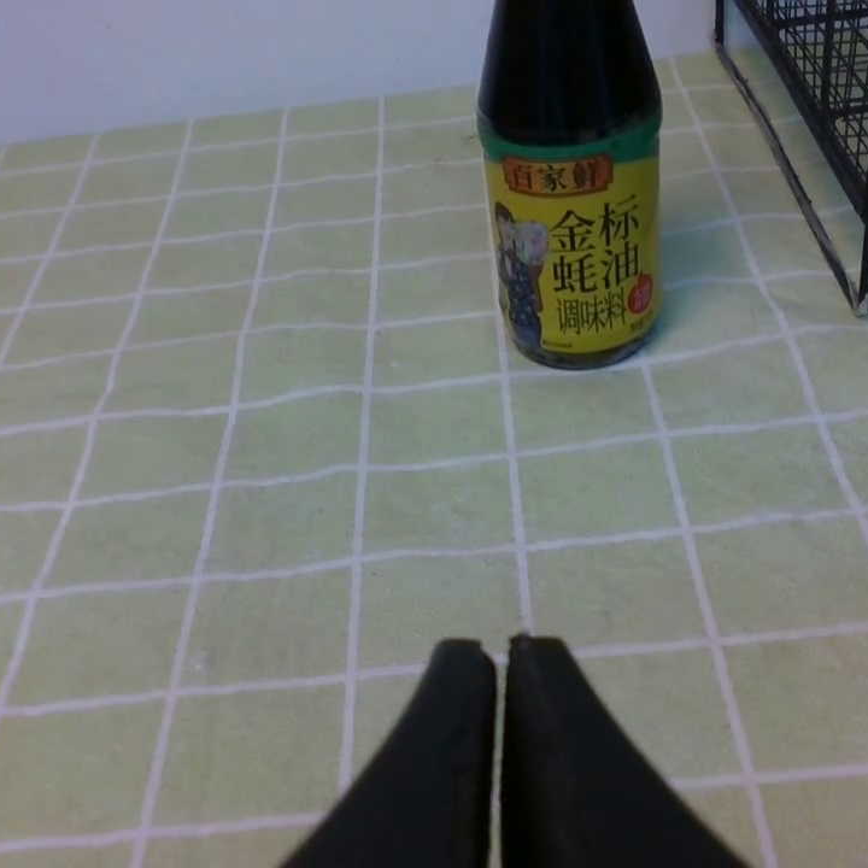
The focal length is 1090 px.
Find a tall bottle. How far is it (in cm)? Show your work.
Position in the image: (569, 106)
Opposite edges: (487, 184), (658, 184)
Apparent size = 658 − 487 = 171 px
Real size ≈ 5.3 cm
Depth = focal length × real size / apparent size = 1090 × 5.3 / 171 = 33.8 cm
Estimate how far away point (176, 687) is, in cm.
29.2
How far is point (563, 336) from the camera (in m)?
0.36
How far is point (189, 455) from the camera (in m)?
0.36
